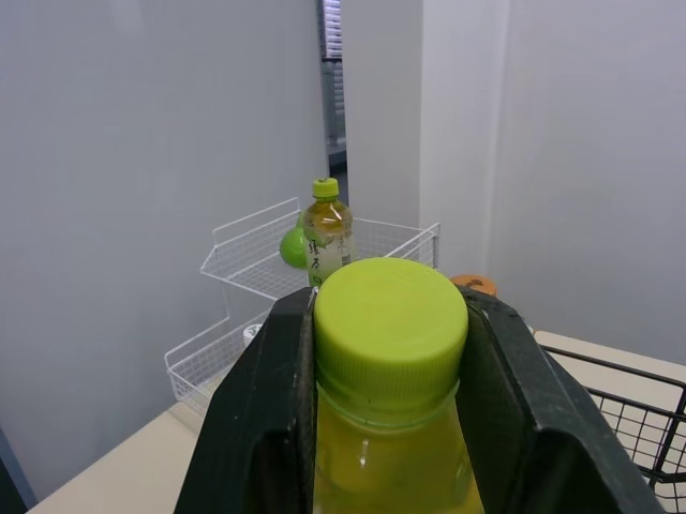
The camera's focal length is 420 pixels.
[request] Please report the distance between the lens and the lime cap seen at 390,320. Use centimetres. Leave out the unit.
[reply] 8.0
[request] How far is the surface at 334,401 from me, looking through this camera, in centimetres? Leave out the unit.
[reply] 8.5
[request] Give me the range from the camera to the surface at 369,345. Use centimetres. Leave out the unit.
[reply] 7.5
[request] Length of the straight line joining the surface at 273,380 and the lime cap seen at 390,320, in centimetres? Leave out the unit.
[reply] 2.6
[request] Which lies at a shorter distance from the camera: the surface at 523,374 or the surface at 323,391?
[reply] surface at 523,374
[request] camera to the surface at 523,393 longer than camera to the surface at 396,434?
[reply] No
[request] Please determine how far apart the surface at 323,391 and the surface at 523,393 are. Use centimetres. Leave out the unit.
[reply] 4.0
